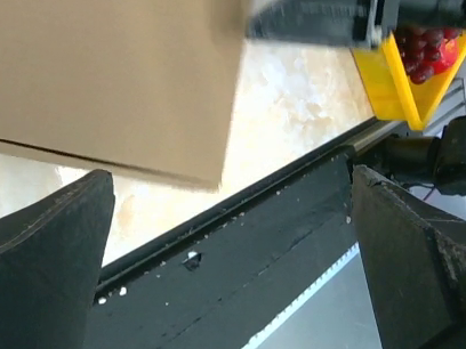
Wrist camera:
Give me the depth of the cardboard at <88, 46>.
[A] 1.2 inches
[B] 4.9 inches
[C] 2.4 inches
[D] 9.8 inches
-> D
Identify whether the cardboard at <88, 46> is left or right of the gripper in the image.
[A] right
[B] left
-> B
